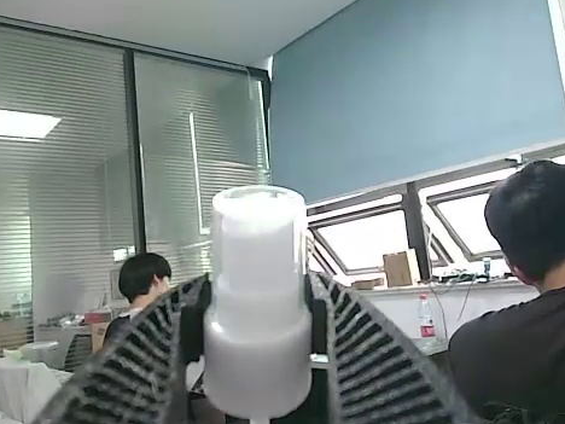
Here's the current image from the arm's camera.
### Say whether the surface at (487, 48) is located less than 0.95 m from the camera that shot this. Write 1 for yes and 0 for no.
0

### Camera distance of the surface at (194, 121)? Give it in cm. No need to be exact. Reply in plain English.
The z-distance from the camera to the surface at (194, 121) is 326 cm.

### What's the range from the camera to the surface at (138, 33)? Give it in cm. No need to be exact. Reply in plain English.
The surface at (138, 33) appears at a camera distance of 301 cm.

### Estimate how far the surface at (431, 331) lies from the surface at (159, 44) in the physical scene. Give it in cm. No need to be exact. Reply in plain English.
The direct distance between the surface at (159, 44) and the surface at (431, 331) works out to 214 cm.

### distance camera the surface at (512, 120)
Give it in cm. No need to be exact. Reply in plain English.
The distance from the camera to the surface at (512, 120) is 227 cm.

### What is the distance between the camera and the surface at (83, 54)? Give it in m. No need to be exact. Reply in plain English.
The surface at (83, 54) has a depth from the camera of 2.96 m.

